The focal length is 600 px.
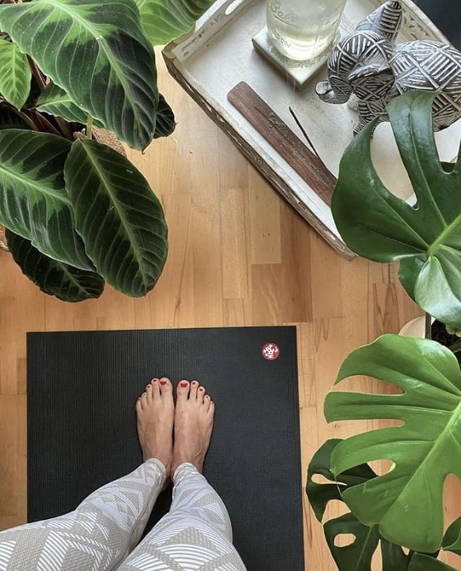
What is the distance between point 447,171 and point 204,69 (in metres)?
0.62

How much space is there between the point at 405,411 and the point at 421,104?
31 centimetres

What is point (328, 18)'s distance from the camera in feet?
3.18

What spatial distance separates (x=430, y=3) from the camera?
1192mm

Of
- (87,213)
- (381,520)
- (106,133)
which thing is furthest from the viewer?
(106,133)

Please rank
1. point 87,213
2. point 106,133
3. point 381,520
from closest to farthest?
1. point 381,520
2. point 87,213
3. point 106,133

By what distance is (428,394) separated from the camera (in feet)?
1.98

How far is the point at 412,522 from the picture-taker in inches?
22.7

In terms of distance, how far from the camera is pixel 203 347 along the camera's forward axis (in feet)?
4.42

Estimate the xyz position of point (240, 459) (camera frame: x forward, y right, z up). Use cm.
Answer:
(133, 2, -38)

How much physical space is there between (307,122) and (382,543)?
739mm

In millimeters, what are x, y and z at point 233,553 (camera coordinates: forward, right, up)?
(926, 5, -410)

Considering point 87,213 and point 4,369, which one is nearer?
point 87,213

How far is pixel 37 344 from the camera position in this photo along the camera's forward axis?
4.47 ft

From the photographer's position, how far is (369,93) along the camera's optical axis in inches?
33.9

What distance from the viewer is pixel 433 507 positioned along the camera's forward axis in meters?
0.58

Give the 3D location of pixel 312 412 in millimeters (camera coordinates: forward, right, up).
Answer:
(1335, 181, -279)

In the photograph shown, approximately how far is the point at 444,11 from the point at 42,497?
4.31 feet

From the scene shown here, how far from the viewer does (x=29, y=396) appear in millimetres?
1353

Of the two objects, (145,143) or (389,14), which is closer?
(145,143)

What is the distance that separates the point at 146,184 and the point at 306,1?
39cm

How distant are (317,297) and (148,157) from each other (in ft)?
1.61
